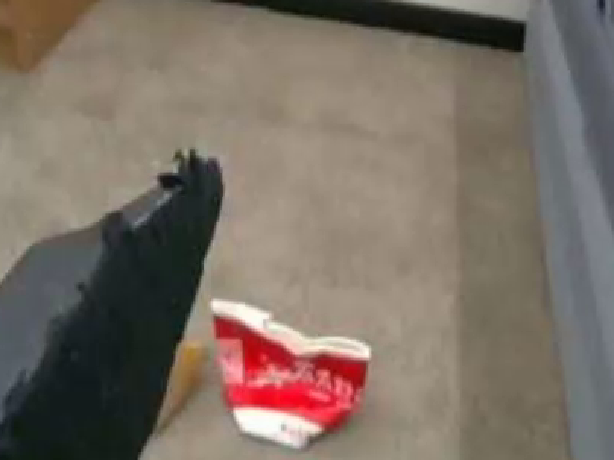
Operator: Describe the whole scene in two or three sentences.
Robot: A crumpled red and white container lies on a beige-grey carpet, with a dark gripper reaching in from the left and partly hiding a yellowish-brown object. A brown object is cut off at the top left corner, and a grey surface runs down the right side. At the top, a dark strip runs along the base of a pale wall.
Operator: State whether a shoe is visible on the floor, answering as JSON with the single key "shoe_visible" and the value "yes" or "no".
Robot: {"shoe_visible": "no"}
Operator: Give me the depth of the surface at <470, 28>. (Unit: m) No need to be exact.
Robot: Approximately 1.45 metres
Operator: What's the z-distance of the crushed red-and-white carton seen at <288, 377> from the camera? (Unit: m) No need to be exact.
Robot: Approximately 0.78 metres
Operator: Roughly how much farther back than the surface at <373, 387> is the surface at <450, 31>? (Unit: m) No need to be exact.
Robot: Approximately 0.62 metres
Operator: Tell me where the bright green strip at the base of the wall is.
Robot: The strip at the base of the wall is black, not bright green, and it runs along the top of the photo.
